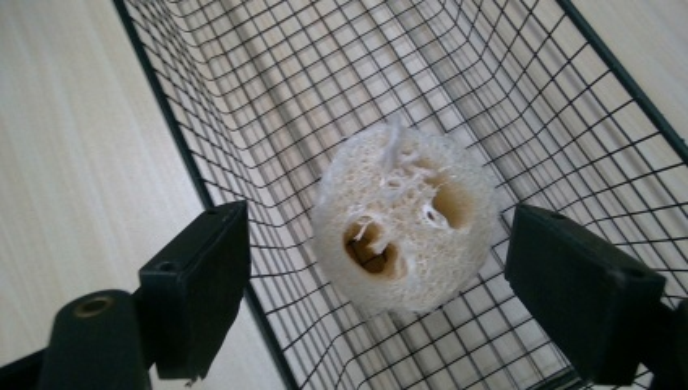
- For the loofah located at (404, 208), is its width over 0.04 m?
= Yes
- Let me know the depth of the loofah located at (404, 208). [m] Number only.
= 0.113
